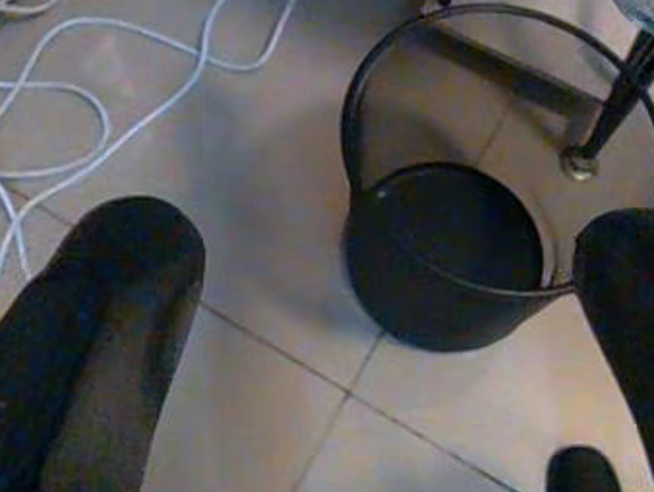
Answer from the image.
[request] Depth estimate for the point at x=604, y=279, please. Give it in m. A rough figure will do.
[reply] Its depth is about 0.10m.
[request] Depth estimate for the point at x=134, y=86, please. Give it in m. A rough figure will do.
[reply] Its depth is about 0.85m.
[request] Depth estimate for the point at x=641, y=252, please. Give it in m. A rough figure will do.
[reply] Its depth is about 0.09m.
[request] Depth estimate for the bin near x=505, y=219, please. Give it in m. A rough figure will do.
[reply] Its depth is about 0.81m.
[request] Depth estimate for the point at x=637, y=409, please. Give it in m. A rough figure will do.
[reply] Its depth is about 0.09m.
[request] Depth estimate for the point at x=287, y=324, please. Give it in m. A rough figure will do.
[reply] Its depth is about 0.79m.
